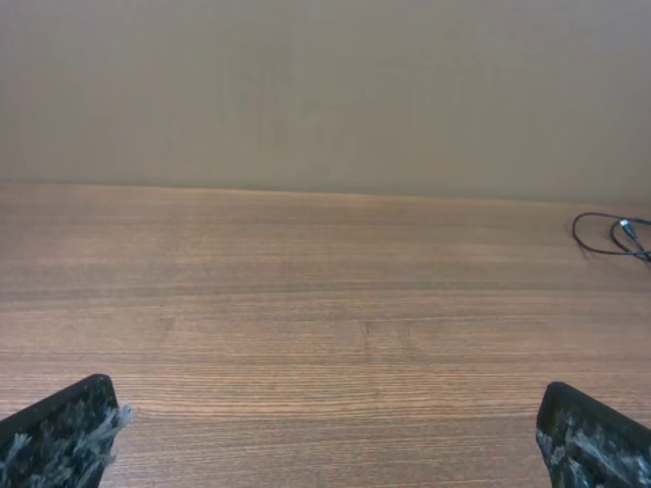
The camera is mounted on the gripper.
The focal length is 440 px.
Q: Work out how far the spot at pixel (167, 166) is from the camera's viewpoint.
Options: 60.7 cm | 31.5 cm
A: 60.7 cm
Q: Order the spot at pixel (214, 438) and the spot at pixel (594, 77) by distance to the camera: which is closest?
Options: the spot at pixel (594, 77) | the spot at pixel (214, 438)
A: the spot at pixel (214, 438)
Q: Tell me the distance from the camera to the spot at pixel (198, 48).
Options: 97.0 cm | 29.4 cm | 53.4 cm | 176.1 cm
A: 53.4 cm
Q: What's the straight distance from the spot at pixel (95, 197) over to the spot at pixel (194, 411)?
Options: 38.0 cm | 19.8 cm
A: 38.0 cm
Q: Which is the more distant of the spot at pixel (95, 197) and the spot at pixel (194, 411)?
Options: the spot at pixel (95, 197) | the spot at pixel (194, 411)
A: the spot at pixel (95, 197)
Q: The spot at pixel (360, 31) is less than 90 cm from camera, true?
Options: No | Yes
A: Yes
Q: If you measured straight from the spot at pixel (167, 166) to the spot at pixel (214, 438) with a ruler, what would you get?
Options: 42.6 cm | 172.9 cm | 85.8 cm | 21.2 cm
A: 42.6 cm
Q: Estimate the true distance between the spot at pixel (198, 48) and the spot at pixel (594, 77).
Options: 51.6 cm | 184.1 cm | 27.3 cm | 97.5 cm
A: 51.6 cm
